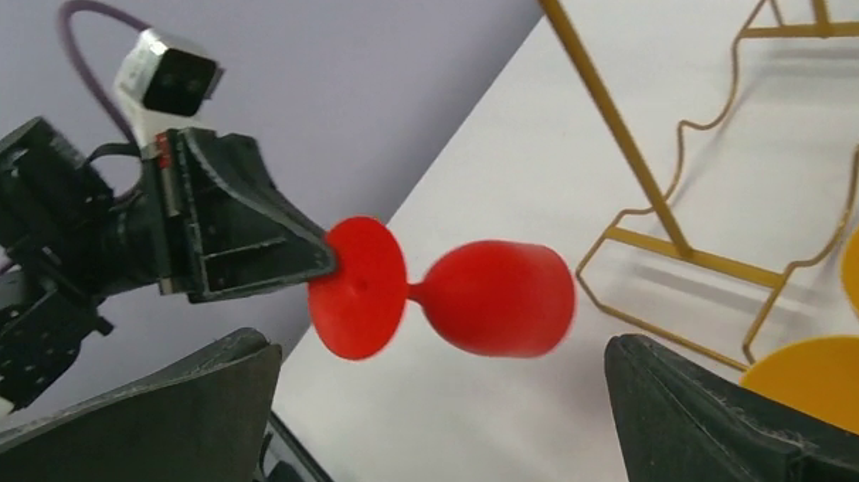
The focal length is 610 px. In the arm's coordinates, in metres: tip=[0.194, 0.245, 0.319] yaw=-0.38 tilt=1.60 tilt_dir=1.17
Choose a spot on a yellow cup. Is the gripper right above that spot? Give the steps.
Yellow cup: pixel (849, 380)
Going straight down, the gripper lands: below the image
Gap right in the image ≈ 0.082 m
Gap up in the image ≈ 0.052 m
Image right, in the arm's axes = (cos(yaw), sin(yaw)) = (cos(-0.38), sin(-0.38)) = (0.929, -0.371)
Image up, in the arm's axes = (-sin(yaw), cos(yaw)) = (0.371, 0.929)
Move = gap right * image right + gap up * image up = 0.082 * (0.929, -0.371) + 0.052 * (0.371, 0.929) = (0.095, 0.018) m
New position = tip + move = (0.194, 0.245) + (0.095, 0.018) = (0.289, 0.263) m
Distance to move = sqrt(0.095^2 + 0.018^2) = 0.097 m
Lined up (within 0.02 m)? 0.097 >= 0.02, so no
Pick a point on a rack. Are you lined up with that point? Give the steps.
Rack: pixel (674, 247)
Going straight down, the gripper lands: below the image
Gap right in the image ≈ 0.017 m
Gap up in the image ≈ 0.244 m
Image right, in the arm's axes = (cos(yaw), sin(yaw)) = (cos(-0.38), sin(-0.38)) = (0.929, -0.371)
Image up, in the arm's axes = (-sin(yaw), cos(yaw)) = (0.371, 0.929)
Move = gap right * image right + gap up * image up = 0.017 * (0.929, -0.371) + 0.244 * (0.371, 0.929) = (0.106, 0.220) m
New position = tip + move = (0.194, 0.245) + (0.106, 0.220) = (0.300, 0.465) m
Distance to move = sqrt(0.106^2 + 0.220^2) = 0.244 m
Lined up (within 0.02 m)? 0.244 >= 0.02, so no
